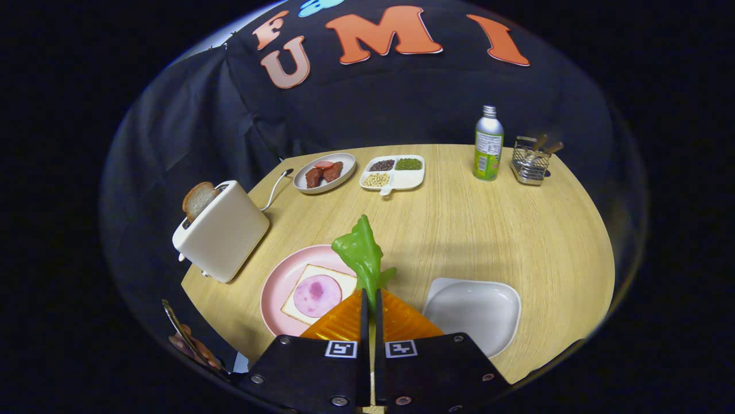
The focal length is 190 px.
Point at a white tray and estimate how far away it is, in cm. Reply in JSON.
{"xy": [404, 179], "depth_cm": 42.7}
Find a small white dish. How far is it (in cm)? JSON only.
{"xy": [343, 157], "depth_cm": 59.8}
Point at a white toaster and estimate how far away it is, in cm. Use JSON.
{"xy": [215, 242], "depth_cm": 27.9}
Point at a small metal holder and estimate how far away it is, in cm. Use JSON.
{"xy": [529, 163], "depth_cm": 29.4}
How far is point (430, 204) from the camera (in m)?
0.363
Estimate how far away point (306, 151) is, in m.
0.990
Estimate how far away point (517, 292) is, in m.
0.186
